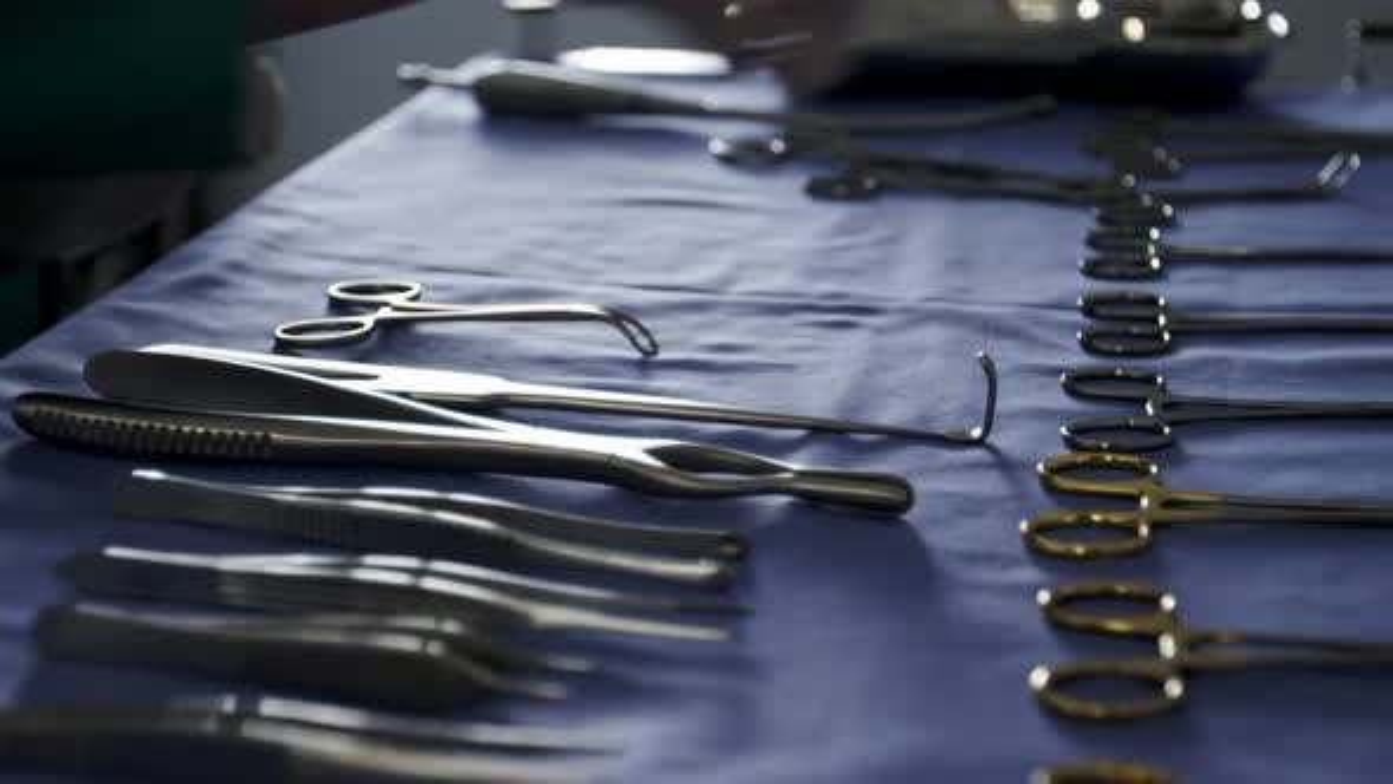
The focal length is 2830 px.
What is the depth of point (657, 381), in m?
0.817
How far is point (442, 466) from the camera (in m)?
0.720
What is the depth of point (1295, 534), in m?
0.707
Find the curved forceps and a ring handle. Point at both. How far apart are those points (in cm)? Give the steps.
Curved forceps: pixel (407, 312), depth ≈ 85.5 cm
Ring handle: pixel (1108, 671), depth ≈ 62.5 cm
Gap across the image ≈ 19.8 cm
Depth gap = 85.5 − 62.5 = 23.0 cm
Distance = √(gap across the image² + depth gap²) = √(19.8² + 23.0²) = 30.3 cm
